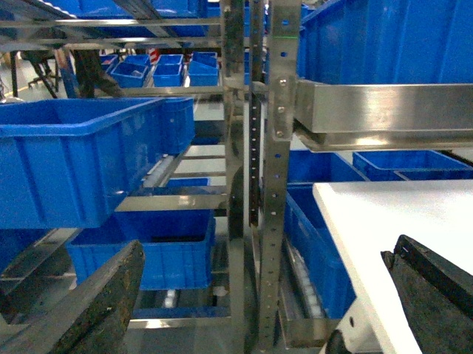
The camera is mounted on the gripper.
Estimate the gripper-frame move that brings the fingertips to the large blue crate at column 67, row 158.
Left: 26.4 centimeters, down: 11.8 centimeters and forward: 32.2 centimeters
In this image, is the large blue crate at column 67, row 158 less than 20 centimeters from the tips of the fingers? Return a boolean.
False
